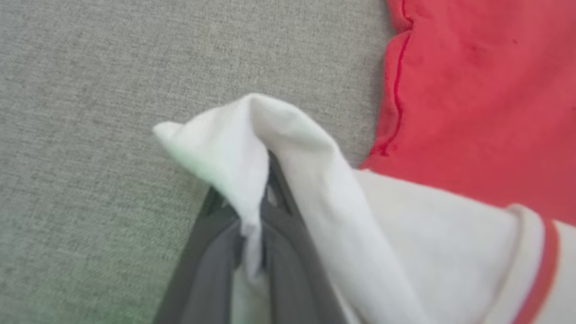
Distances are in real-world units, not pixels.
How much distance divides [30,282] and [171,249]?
0.037 metres

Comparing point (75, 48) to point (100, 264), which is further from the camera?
point (75, 48)

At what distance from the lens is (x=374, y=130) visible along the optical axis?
129 mm

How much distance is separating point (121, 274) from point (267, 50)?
9.5 centimetres

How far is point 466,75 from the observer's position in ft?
0.492

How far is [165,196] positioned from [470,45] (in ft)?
0.463

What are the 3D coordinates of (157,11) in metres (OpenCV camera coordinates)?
(-0.054, -0.063, 0.138)

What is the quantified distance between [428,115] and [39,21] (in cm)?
15.1

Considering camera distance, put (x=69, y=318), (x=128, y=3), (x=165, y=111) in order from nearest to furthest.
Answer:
(x=69, y=318), (x=165, y=111), (x=128, y=3)

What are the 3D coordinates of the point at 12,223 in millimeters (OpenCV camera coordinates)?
(-77, 18, 90)

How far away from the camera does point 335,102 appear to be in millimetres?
132

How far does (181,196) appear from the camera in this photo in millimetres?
104

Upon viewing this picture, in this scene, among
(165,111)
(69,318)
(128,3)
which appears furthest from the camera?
(128,3)

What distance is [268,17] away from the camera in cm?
14.8

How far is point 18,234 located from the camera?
89mm

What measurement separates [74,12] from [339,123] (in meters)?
0.114

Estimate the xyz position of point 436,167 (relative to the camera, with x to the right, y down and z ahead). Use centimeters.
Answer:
(4.7, 0.1, 12.2)

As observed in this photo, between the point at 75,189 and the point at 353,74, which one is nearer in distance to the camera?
the point at 75,189

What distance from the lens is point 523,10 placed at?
0.186m

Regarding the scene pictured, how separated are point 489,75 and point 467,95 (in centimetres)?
2.2

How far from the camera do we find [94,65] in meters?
0.119

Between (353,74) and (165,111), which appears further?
(353,74)

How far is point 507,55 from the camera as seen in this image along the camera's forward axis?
0.542 feet
